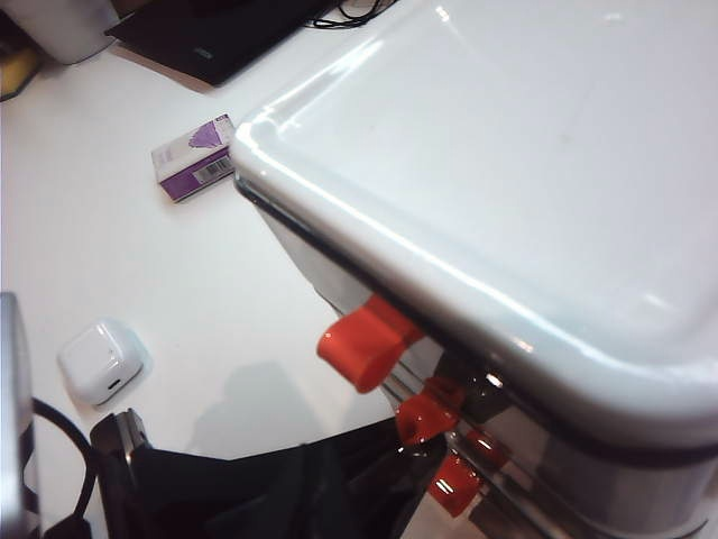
Quick one: depth of the point at (x=476, y=34)?
Options: 5.1in | 9.7in | 18.3in | 2.7in

5.1in

Give the depth of the point at (x=633, y=293) relative to the camera.
Options: 0.3in | 1.3in | 2.9in | 0.6in

2.9in

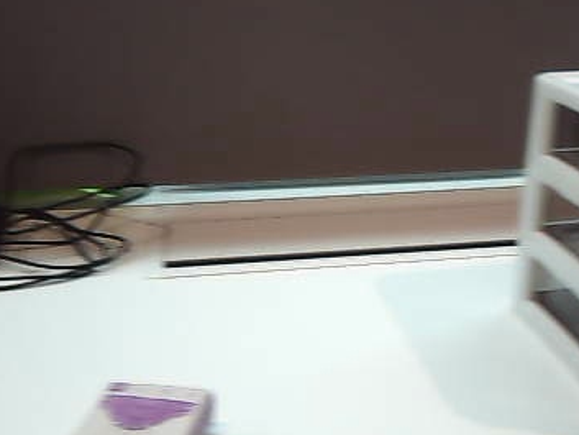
Quick one: depth of the point at (x=327, y=355)?
Options: 28.8in | 18.2in | 45.5in

18.2in

Give the depth of the point at (x=92, y=71) relative to the camera.
Options: 26.0in | 15.9in

26.0in

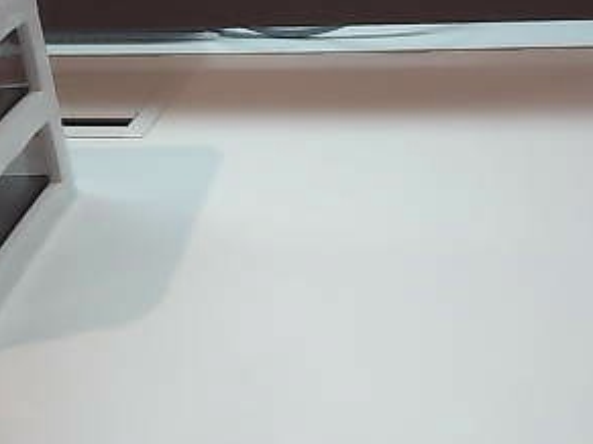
Quick one: depth of the point at (x=202, y=92)?
Options: 25.2in | 51.9in | 12.2in

25.2in

Give the depth of the point at (x=137, y=410) relative to the camera.
Options: 58.9in | 13.5in | 123.2in | 28.1in

13.5in

